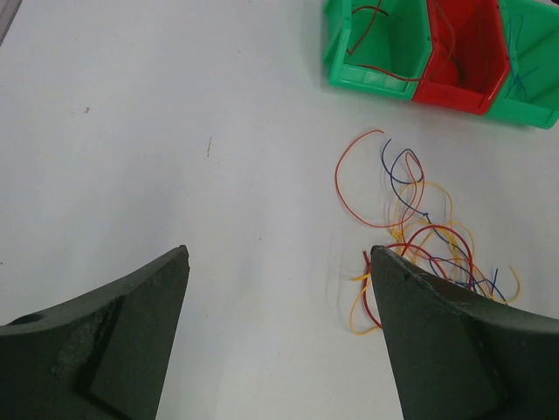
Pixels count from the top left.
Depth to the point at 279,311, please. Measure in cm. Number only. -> 36.9
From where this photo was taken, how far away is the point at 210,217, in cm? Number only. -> 37.8
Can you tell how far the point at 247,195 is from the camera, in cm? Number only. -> 39.5
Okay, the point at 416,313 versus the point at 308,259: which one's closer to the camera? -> point at 416,313
